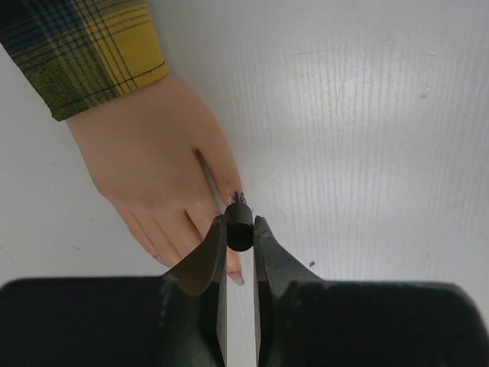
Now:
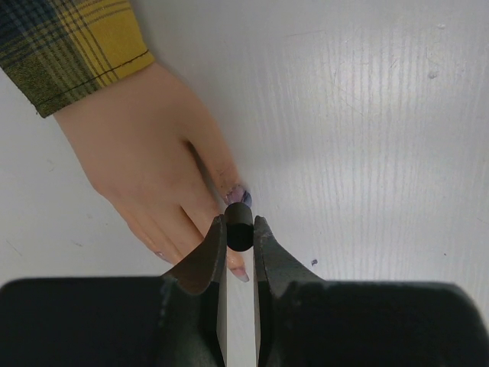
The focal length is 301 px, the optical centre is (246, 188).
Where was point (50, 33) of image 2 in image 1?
[74, 40]
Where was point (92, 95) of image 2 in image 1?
[110, 102]
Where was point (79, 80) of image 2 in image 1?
[99, 87]
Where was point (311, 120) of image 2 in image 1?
[315, 131]
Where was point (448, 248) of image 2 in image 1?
[432, 250]
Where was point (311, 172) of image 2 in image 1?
[312, 180]
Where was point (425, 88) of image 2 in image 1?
[417, 106]
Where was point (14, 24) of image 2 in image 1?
[40, 30]
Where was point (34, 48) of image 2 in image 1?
[58, 54]
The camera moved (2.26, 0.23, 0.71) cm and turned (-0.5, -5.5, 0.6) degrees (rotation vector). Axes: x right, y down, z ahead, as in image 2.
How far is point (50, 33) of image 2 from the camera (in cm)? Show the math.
In image 1: (74, 40)
Lens distortion: small
With the camera's turn undone = (74, 40) rotated by (0.5, 5.5, -0.6) degrees = (108, 46)
Parallax in x = 108 - 50 = 58 px
Pixels from centre = 108 - 246 = -138 px
Depth = (focal length * move right - pixels from centre * move ahead) / parallax = (301 * 2.26 - (-138) * 0.71) / 58 = (680.26 - (-97.98)) / 58 = 778.24 / 58 = 13.4 cm
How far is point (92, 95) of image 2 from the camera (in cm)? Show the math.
In image 1: (110, 102)
Lens distortion: small
With the camera's turn undone = (110, 102) rotated by (0.5, 5.5, -0.6) degrees = (142, 104)
Parallax in x = 142 - 92 = 50 px
Pixels from centre = 142 - 246 = -104 px
Depth = (focal length * move right - pixels from centre * move ahead) / parallax = (301 * 2.26 - (-104) * 0.71) / 50 = (680.26 - (-73.84)) / 50 = 754.1 / 50 = 15.1 cm
